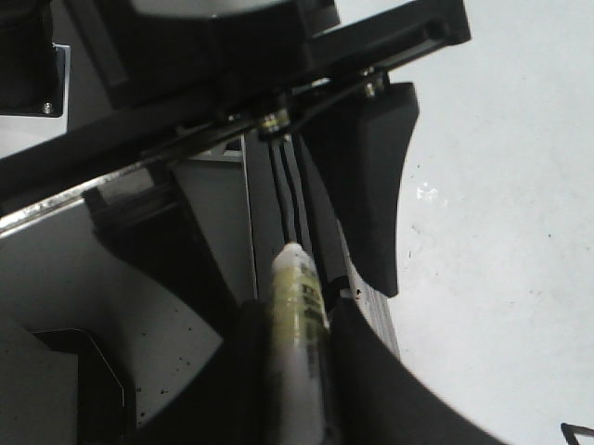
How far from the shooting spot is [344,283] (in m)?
0.296

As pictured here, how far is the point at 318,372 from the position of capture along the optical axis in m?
0.092

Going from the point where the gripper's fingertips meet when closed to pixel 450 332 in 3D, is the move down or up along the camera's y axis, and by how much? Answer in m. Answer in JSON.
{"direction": "down", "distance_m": 0.034}

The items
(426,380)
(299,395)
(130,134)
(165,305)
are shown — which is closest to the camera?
(299,395)

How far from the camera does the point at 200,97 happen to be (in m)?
0.103

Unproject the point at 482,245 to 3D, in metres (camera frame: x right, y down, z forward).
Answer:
(0.103, 0.019, 0.260)

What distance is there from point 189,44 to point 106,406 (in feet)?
3.215

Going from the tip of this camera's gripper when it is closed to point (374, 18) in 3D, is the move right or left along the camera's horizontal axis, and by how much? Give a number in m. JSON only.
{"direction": "right", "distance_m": 0.019}

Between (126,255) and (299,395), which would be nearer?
(299,395)

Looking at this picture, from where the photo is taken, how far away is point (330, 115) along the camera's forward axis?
5.37 inches

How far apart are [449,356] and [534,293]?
55 millimetres

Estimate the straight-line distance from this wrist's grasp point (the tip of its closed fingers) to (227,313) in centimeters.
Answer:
2.4

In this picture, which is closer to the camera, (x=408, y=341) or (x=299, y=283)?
(x=299, y=283)

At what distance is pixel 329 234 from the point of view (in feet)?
1.069

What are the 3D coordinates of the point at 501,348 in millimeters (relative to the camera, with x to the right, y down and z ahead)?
(104, 70, 237)

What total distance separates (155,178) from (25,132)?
37.1 cm

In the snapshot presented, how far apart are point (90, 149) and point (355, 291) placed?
0.206 meters

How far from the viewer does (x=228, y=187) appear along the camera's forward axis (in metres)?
1.274

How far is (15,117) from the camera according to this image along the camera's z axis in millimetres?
408

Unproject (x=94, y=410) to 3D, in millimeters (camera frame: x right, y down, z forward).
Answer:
(-386, 370, 858)

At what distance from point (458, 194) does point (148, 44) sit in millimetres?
223

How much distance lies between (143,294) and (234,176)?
0.399m

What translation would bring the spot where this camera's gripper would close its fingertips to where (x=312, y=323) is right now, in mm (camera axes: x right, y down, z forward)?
(2, -6, -11)

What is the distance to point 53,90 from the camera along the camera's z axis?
1.467 ft

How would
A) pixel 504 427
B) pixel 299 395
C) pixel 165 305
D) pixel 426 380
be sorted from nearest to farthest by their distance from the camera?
1. pixel 299 395
2. pixel 504 427
3. pixel 426 380
4. pixel 165 305

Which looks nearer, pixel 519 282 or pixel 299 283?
pixel 299 283

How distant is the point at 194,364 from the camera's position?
1.079 m
